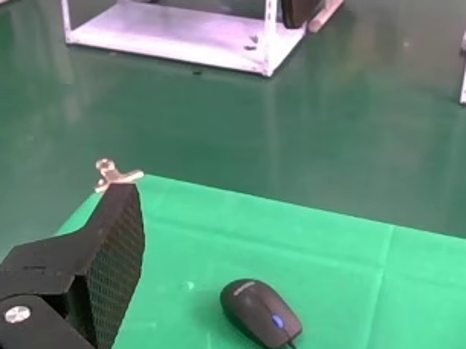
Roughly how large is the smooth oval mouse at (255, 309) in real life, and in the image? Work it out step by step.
Physical size ~ 8.8 cm
Edges: (232, 282), (285, 343)
Apparent size = sqrt((285 - 232)**2 + (343 - 282)**2) = 81 px
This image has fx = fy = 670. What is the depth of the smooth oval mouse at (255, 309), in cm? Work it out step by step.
Distance = focal length * physical size / apparent size = 670 * 8.8 / 81 = 72.8 cm
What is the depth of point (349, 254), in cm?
82.7
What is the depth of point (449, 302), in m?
0.770
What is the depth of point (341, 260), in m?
0.819
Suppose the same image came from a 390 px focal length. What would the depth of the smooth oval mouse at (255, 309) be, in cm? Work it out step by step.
Distance = focal length * physical size / apparent size = 390 * 8.8 / 81 = 42.4 cm
